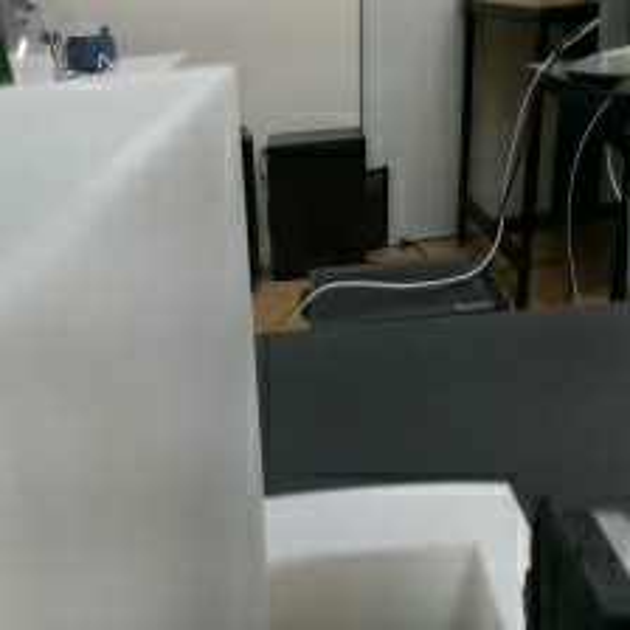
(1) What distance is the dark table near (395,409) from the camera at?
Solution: About 0.254 metres.
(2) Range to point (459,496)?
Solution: About 0.163 metres.
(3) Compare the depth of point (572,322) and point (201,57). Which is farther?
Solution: Point (201,57).
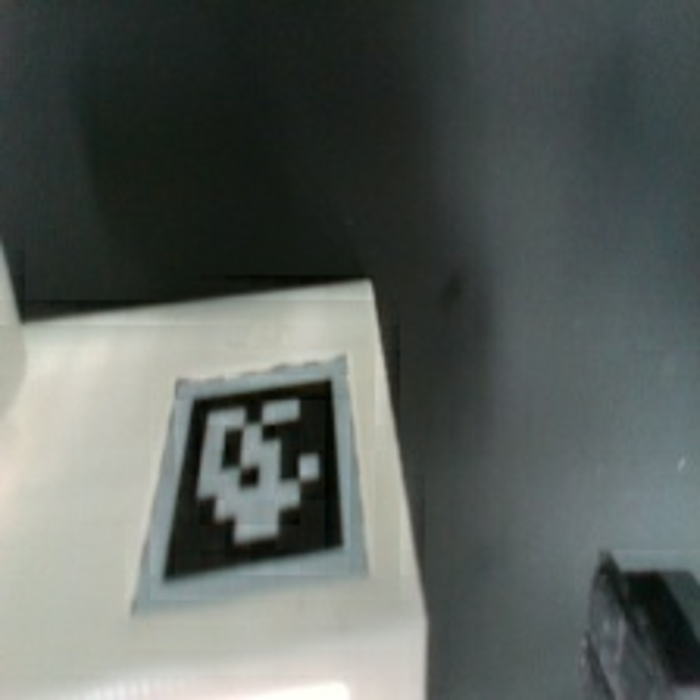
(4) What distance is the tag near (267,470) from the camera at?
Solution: About 0.062 metres.
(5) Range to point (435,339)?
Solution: About 0.092 metres.
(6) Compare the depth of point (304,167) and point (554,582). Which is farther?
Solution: Point (554,582).
